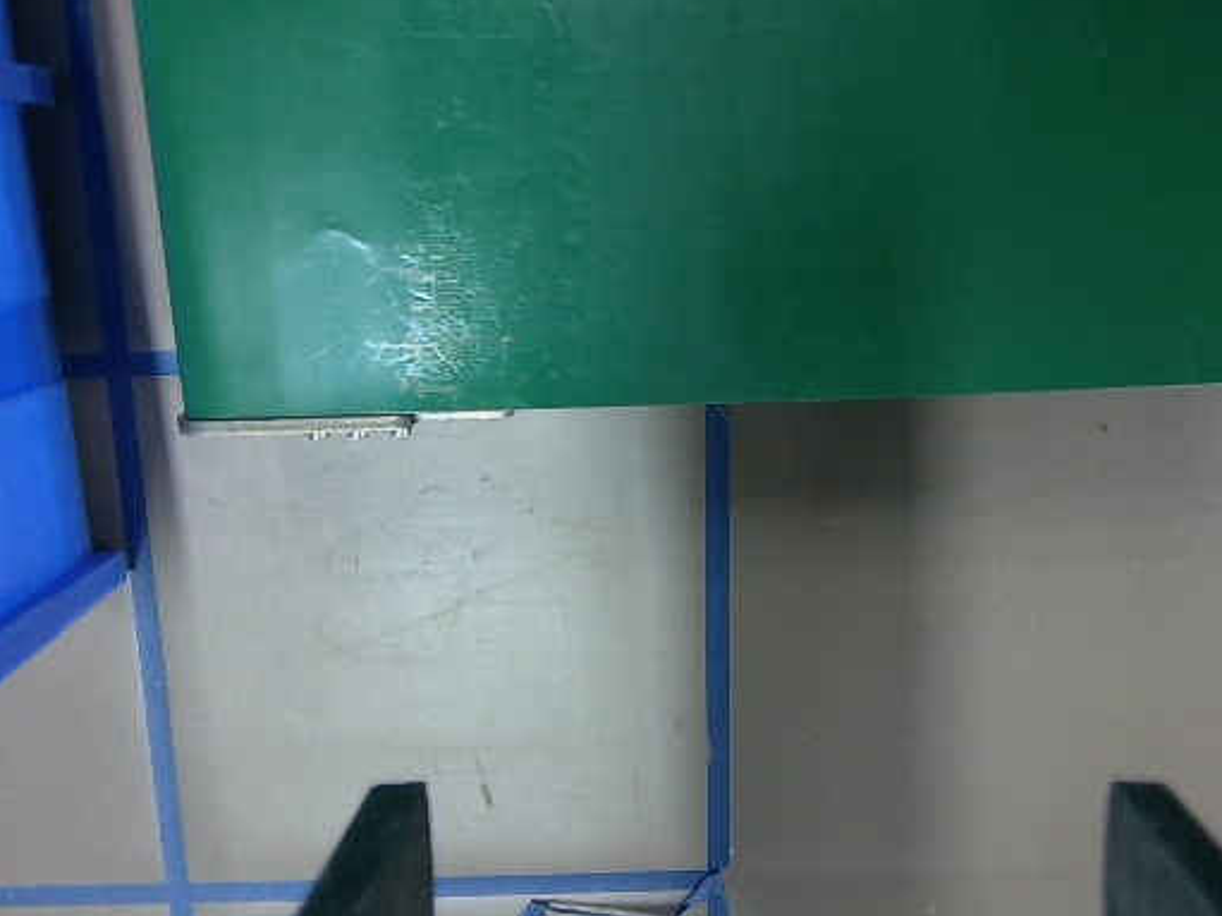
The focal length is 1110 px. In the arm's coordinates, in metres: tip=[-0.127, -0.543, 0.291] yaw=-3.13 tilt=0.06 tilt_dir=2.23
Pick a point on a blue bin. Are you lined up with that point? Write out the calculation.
Blue bin: at (13, 570)
Where the gripper would land: (702, 430)
Error right in the image ≈ -0.249 m
Error up in the image ≈ -0.033 m
Image right, in the arm's axes = (cos(yaw), sin(yaw)) = (cos(-3.13), sin(-3.13)) = (-1.000, -0.012)
Image up, in the arm's axes = (-sin(yaw), cos(yaw)) = (0.012, -1.000)
Move = error right × image right + error up × image up = -0.249 × (-1.000, -0.012) + (-0.033) × (0.012, -1.000) = (0.249, 0.036) m
Target = tip + move = (-0.127, -0.543) + (0.249, 0.036) = (0.122, -0.507) m
Length of the move = √(0.249² + 0.036²) = 0.252 m
Lined up (within 0.02 m)? 0.252 ≥ 0.02, so no
